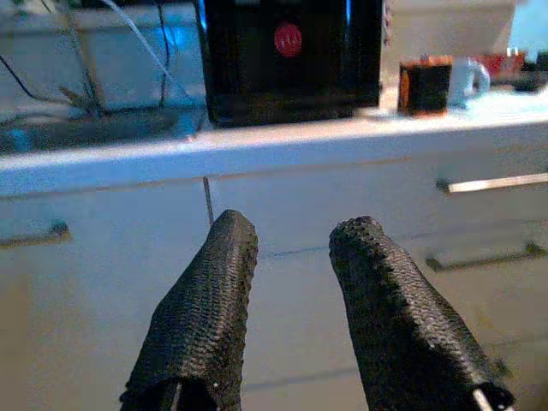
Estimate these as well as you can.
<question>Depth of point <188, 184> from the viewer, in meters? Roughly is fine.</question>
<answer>roughly 0.42m</answer>
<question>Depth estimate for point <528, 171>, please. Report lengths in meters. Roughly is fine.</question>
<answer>roughly 0.47m</answer>
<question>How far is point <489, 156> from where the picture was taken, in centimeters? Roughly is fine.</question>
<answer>roughly 46cm</answer>
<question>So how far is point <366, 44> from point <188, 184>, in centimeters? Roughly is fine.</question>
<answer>roughly 35cm</answer>
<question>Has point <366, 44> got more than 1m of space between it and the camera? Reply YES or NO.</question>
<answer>NO</answer>
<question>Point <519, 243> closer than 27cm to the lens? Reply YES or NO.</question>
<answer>NO</answer>
